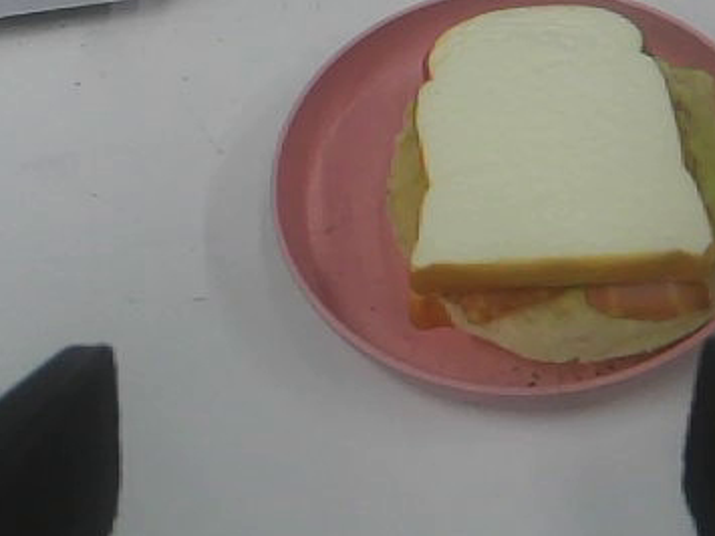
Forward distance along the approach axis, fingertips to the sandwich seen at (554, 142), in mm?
Roughly 266 mm.
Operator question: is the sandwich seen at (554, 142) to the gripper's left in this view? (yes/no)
No.
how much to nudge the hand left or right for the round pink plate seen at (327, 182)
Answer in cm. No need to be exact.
3 cm to the left.
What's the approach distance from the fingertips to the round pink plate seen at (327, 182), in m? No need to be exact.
Roughly 0.31 m.
